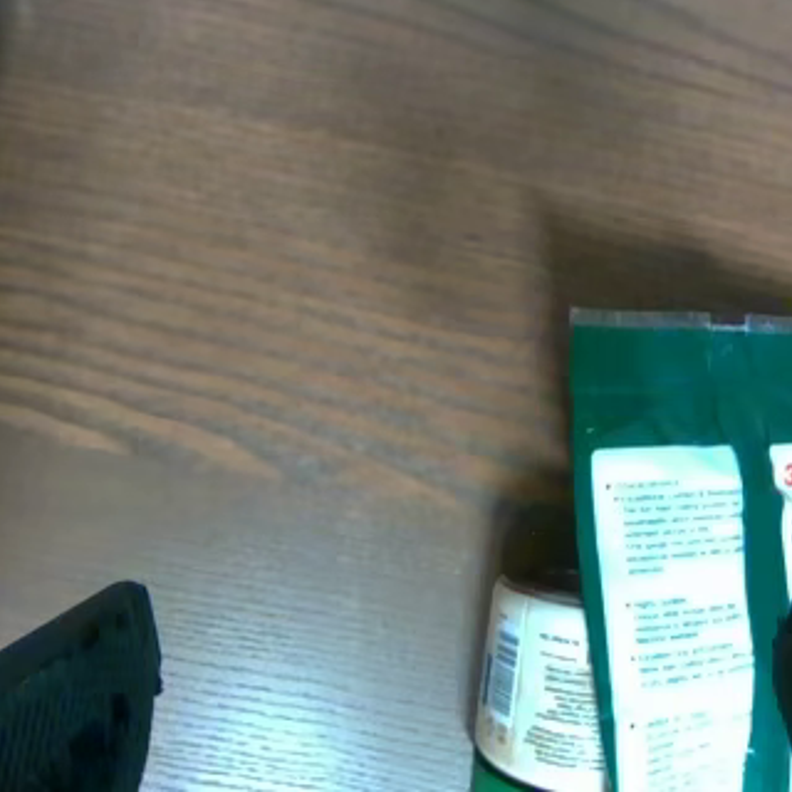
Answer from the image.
Input: Starting at the barcode and applying the offset to the teal packet seen at (728, 412) twice, on which side of the teal packet seen at (728, 412) do you land, right or left?
(1) left
(2) right
Output: 2
Input: To bring the barcode horizontally closer to the teal packet seen at (728, 412), is moving it rightward in the image the wrong way?
(1) yes
(2) no
Output: 2
Input: Ranked by vertical place in the image, with rank 1 nearest the top edge, which of the teal packet seen at (728, 412) or the barcode has the lower-numbered rank?
(1) the barcode
(2) the teal packet
Output: 2
Input: Suppose the image is rotated 180 degrees. Which of the barcode or the teal packet seen at (728, 412) would end up nearer the bottom edge?
(1) the barcode
(2) the teal packet
Output: 2
